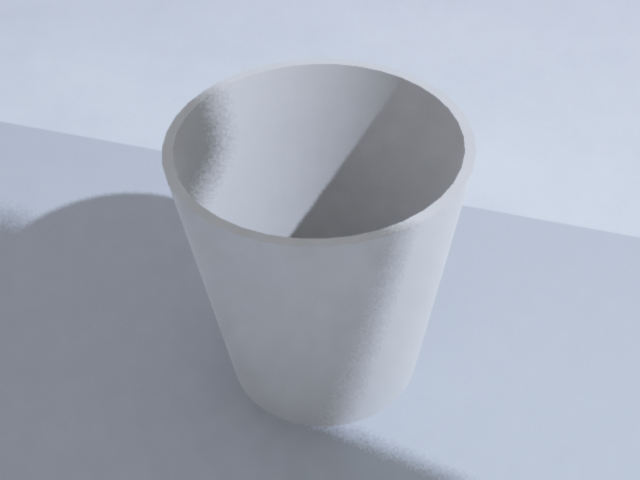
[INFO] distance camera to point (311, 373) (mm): 294
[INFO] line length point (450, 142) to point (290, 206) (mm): 67
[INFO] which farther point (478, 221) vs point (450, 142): point (478, 221)
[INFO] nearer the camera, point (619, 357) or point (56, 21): point (619, 357)
